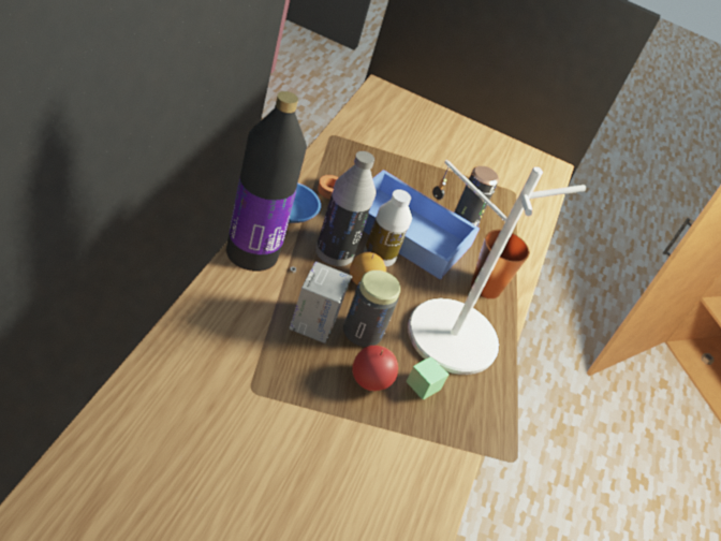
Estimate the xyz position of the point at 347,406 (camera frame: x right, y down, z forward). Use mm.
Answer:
(-20, 199, 1173)

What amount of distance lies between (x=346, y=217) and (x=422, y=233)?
239 millimetres

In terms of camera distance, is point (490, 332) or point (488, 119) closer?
point (490, 332)

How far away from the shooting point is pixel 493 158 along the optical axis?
1751 millimetres

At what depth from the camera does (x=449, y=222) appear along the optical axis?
4.947ft

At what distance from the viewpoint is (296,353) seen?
121.9 centimetres

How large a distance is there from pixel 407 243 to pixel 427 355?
0.791 ft

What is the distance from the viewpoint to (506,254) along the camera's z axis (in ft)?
4.655

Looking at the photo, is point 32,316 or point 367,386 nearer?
point 367,386

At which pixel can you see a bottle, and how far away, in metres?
(267, 187), 1.198 metres

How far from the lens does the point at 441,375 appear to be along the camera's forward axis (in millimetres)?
1208

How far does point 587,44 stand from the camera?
1.642m

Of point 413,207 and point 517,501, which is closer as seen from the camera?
point 413,207

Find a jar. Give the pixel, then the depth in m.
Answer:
[371,308], 1.197 m

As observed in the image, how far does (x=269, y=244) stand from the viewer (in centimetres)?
128.4

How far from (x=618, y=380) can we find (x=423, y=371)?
169.8 centimetres

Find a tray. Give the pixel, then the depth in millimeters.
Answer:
[425, 228], 1510 millimeters

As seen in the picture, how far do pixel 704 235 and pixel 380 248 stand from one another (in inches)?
52.31

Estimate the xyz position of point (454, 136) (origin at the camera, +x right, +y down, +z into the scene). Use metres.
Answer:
(0.209, -0.298, 1.772)

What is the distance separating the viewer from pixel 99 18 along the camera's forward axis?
1163 millimetres
